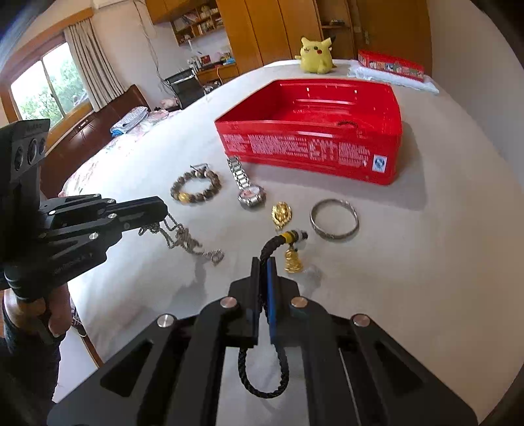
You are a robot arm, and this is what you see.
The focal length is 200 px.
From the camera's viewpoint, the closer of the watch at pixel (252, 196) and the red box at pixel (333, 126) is the red box.
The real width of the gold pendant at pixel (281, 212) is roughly 22 mm.
